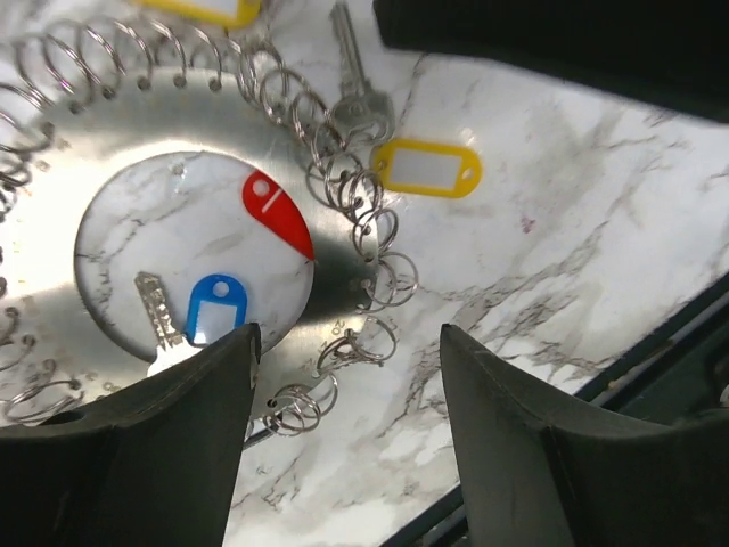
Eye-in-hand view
Q1. Find the displacement vector from the gripper fingertips to the silver key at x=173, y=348, in inches, with components along the camera axes, x forward, y left, z up.
A1. [1.2, 2.8, -0.4]

